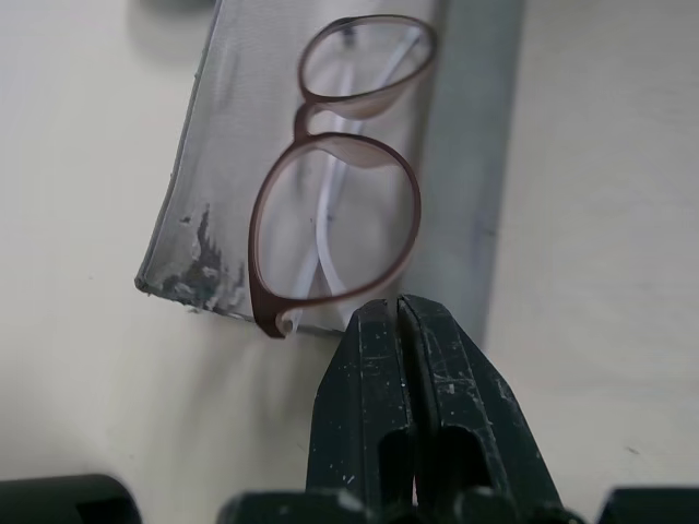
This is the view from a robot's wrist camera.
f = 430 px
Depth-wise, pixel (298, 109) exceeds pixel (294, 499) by 9.3 cm.
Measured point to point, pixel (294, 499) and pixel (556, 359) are 9.6 cm apart.
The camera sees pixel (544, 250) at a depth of 13.2 cm.
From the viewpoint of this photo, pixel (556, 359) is 12.2 cm away.
